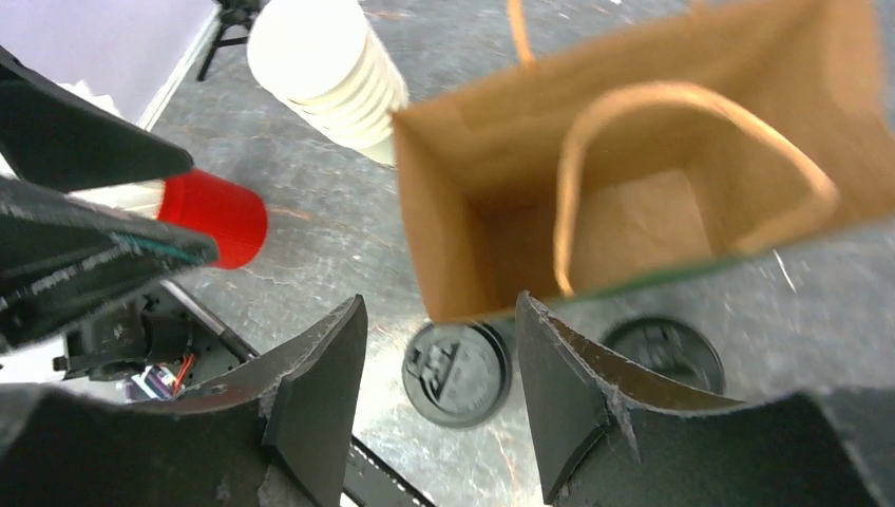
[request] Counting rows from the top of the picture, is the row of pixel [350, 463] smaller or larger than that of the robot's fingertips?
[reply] Larger.
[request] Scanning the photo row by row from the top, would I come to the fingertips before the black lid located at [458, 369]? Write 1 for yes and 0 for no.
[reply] 1.
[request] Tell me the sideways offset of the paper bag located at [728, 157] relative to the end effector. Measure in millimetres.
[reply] Right 220 millimetres.
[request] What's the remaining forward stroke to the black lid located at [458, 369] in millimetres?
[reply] 76 millimetres.
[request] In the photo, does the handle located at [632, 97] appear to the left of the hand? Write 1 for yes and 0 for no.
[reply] 0
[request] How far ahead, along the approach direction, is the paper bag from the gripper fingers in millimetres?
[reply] 197 millimetres.
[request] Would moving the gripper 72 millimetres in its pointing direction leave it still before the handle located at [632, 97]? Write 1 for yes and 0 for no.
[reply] 1
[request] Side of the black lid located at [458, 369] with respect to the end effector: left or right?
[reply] Right.
